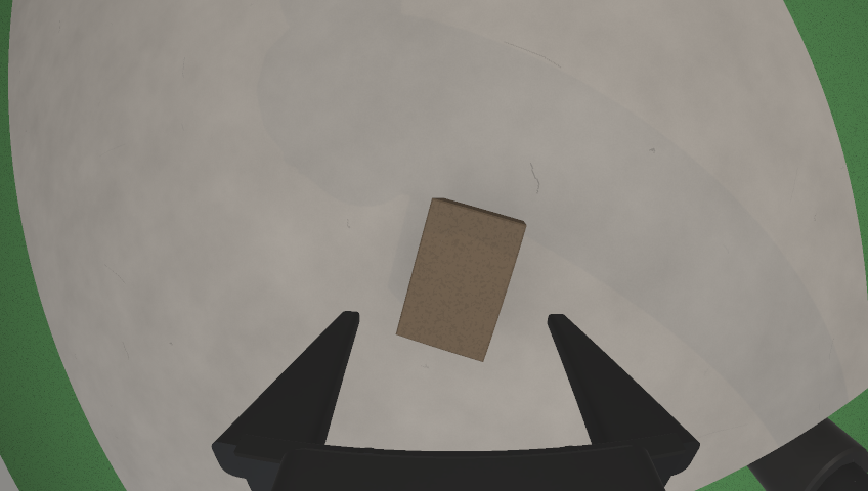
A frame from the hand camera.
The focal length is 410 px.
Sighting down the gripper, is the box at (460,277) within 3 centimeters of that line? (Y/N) Y
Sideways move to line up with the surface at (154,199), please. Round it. 22 centimeters left
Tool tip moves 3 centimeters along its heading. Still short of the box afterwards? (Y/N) Y
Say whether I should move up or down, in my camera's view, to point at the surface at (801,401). down
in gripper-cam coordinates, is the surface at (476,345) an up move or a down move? down
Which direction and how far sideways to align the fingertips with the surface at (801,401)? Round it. 26 centimeters right
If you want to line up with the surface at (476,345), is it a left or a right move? right
